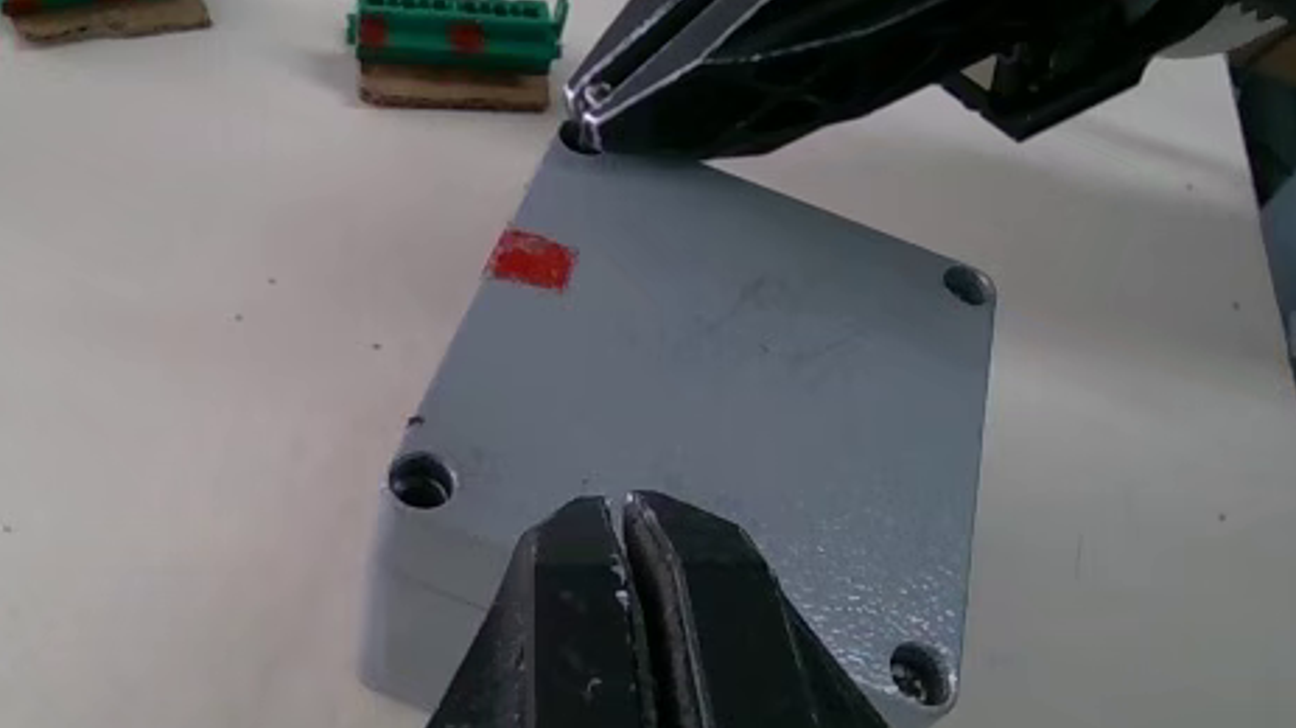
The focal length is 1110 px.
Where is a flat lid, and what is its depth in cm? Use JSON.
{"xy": [740, 418], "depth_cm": 14.5}
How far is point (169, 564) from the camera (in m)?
0.18
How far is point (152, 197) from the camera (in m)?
0.22
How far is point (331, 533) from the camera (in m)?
0.19
